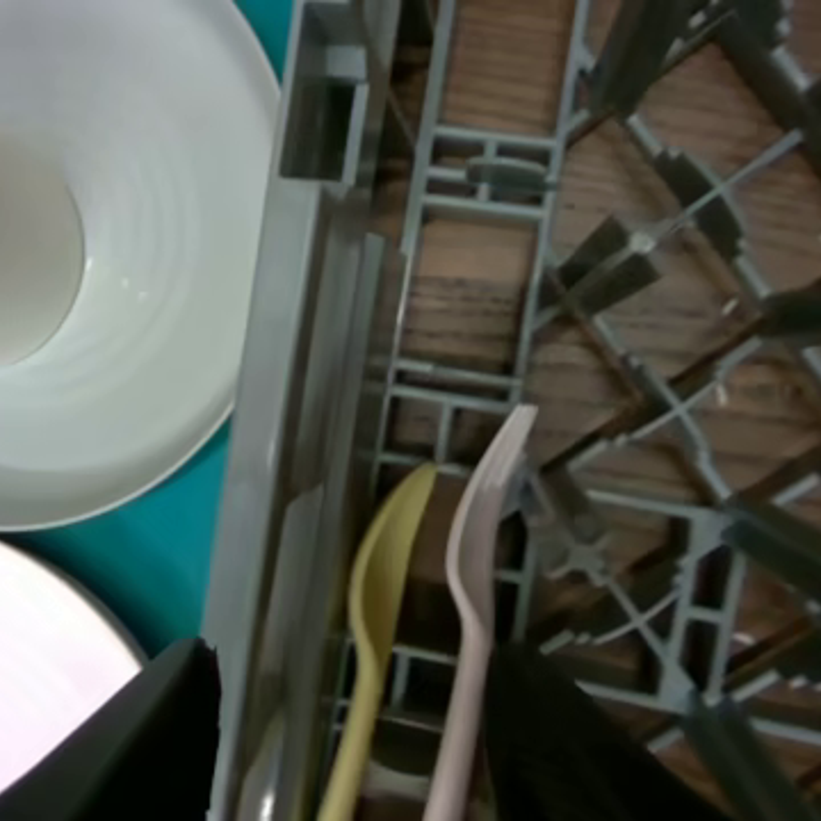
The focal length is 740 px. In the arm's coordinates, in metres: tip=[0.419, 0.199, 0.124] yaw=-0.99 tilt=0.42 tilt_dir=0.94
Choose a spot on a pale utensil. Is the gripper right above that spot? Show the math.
Pale utensil: at (384, 557)
Spot straight below the gripper: (409, 526)
Gap right in the picture ≈ -0.006 m
Gap up in the picture ≈ -0.007 m
Picture right, in the arm's axes = (cos(yaw), sin(yaw)) = (cos(-0.99), sin(-0.99)) = (0.549, -0.836)
Picture up, in the arm's axes = (-sin(yaw), cos(yaw)) = (0.836, 0.549)
Move = gap right × picture right + gap up × picture up = -0.006 × (0.549, -0.836) + (-0.007) × (0.836, 0.549) = (-0.009, 0.001) m
New position = tip + move = (0.419, 0.199) + (-0.009, 0.001) = (0.410, 0.200) m
Length of the move = √((-0.009)² + 0.001²) = 0.009 m
Lined up (within 0.02 m)? 0.009 < 0.02, so yes
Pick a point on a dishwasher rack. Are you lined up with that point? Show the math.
Dishwasher rack: at (819, 721)
Spot straight below the gripper: (409, 526)
Gap right in the picture ≈ 0.106 m
Gap up in the picture ≈ -0.049 m
Picture right, in the arm's axes = (cos(yaw), sin(yaw)) = (cos(-0.99), sin(-0.99)) = (0.549, -0.836)
Picture up, in the arm's axes = (-sin(yaw), cos(yaw)) = (0.836, 0.549)
Move = gap right × picture right + gap up × picture up = 0.106 × (0.549, -0.836) + (-0.049) × (0.836, 0.549) = (0.017, -0.116) m
New position = tip + move = (0.419, 0.199) + (0.017, -0.116) = (0.436, 0.083) m
Length of the move = √(0.017² + (-0.116)²) = 0.117 m
Lined up (within 0.02 m)? 0.117 ≥ 0.02, so no
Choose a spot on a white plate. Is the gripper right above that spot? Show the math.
White plate: at (131, 87)
Spot straight below the gripper: (409, 526)
Gap right in the picture ≈ -0.089 m
Gap up in the picture ≈ 0.128 m
Picture right, in the arm's axes = (cos(yaw), sin(yaw)) = (cos(-0.99), sin(-0.99)) = (0.549, -0.836)
Picture up, in the arm's axes = (-sin(yaw), cos(yaw)) = (0.836, 0.549)
Move = gap right × picture right + gap up × picture up = -0.089 × (0.549, -0.836) + 0.128 × (0.836, 0.549) = (0.058, 0.145) m
New position = tip + move = (0.419, 0.199) + (0.058, 0.145) = (0.477, 0.344) m
Length of the move = √(0.058² + 0.145²) = 0.156 m
Lined up (within 0.02 m)? 0.156 ≥ 0.02, so no
